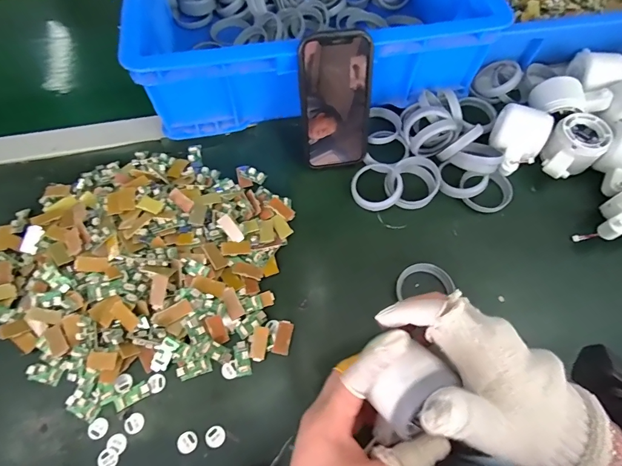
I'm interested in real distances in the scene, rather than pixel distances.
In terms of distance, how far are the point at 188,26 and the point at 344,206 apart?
15.96 inches

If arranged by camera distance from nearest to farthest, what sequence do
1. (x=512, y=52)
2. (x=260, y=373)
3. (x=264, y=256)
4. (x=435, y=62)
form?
(x=260, y=373), (x=264, y=256), (x=435, y=62), (x=512, y=52)

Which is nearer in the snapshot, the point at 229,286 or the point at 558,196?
the point at 229,286

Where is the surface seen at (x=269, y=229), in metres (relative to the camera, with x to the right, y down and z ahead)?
(-0.047, -0.004, 0.424)

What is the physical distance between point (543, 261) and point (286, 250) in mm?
290

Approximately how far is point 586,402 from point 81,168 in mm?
556

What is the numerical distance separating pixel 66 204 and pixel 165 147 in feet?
0.434

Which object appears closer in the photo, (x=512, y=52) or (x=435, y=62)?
(x=435, y=62)

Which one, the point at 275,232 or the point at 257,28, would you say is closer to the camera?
the point at 275,232

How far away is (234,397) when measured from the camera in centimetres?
35.7

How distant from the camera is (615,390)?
26.7 centimetres

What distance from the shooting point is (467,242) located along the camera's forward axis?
1.426ft

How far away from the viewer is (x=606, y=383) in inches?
10.56

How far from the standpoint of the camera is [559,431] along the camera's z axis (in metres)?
0.234

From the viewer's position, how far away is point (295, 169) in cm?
49.1

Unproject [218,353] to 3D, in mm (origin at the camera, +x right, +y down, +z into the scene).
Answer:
(-90, 117, 369)

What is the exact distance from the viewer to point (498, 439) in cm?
22.8

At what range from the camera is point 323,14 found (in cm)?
55.5

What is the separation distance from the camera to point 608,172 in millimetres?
454

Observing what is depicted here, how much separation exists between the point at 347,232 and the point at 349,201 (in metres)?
0.037

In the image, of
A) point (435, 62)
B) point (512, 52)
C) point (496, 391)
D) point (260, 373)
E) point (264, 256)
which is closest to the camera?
point (496, 391)

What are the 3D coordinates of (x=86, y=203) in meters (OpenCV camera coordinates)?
(-0.260, -0.034, 0.435)

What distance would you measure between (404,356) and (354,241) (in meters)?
0.204
